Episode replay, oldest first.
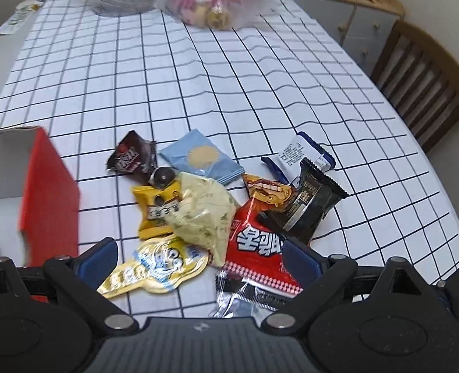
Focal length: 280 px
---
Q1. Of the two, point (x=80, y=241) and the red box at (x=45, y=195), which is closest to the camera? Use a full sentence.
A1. For point (x=80, y=241) versus the red box at (x=45, y=195), closer to the camera is the red box at (x=45, y=195).

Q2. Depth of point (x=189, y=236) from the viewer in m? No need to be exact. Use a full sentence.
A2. Along the camera's viewing axis, point (x=189, y=236) is 0.23 metres out.

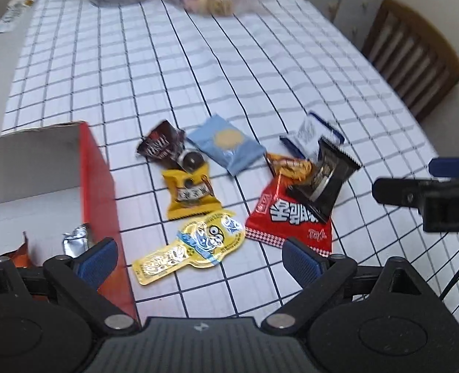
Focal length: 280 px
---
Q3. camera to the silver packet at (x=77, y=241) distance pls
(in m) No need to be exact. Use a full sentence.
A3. Looking through the camera, the silver packet at (x=77, y=241) is about 0.24 metres away.

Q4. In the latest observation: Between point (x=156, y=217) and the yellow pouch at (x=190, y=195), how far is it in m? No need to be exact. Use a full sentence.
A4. Taking depth into account, the yellow pouch at (x=190, y=195) and point (x=156, y=217) are 0.04 metres apart.

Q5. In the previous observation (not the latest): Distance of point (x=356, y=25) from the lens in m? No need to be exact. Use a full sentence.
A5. Seen from the camera, point (x=356, y=25) lies at a depth of 0.78 metres.

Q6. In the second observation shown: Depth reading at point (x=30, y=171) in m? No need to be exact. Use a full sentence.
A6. From where the picture was taken, point (x=30, y=171) is about 0.23 metres away.

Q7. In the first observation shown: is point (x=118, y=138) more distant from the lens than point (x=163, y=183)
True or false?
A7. true

